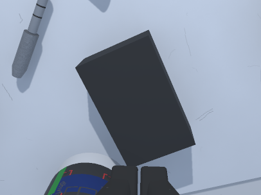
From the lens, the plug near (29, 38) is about 20.3cm away.
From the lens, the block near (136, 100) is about 19.4cm away.
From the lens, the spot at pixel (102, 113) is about 19.9cm away.
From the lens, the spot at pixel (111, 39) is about 20.9cm away.
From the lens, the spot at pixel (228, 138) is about 23.0cm away.
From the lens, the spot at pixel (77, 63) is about 21.7cm away.
